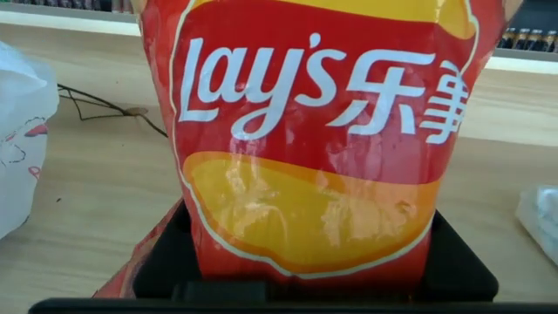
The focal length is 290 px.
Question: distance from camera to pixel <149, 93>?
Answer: 504 mm

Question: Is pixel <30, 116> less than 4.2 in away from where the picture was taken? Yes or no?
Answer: No

